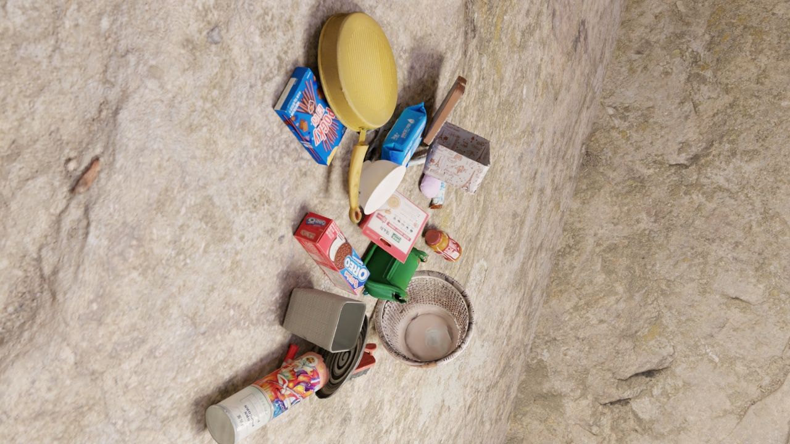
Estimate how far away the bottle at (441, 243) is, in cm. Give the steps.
Endpoints: (426, 231), (459, 257)
Real span: about 11.2 cm
Span in the image = sqrt((459 - 426)^2 + (257 - 231)^2) = 42 px
Focal length: about 570 px
Depth = focal length * real span / span in the image = 570 * 11.2 / 42 = 152.0 cm
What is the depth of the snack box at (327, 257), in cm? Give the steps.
Endpoints: (304, 216), (363, 288)
Real span: about 17.3 cm
Span in the image = sqrt((363 - 304)^2 + (288 - 216)^2) = 93 px
Depth = focal length * real span / span in the image = 570 * 17.3 / 93 = 106.0 cm
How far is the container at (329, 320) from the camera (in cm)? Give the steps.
Endpoints: (286, 309), (360, 330)
Real span: about 13.7 cm
Span in the image = sqrt((360 - 286)^2 + (330 - 309)^2) = 77 px
Depth = focal length * real span / span in the image = 570 * 13.7 / 77 = 101.4 cm
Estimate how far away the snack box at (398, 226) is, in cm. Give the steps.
Endpoints: (365, 216), (411, 249)
Real span: about 11.7 cm
Span in the image = sqrt((411 - 365)^2 + (249 - 216)^2) = 57 px
Depth = focal length * real span / span in the image = 570 * 11.7 / 57 = 117.0 cm
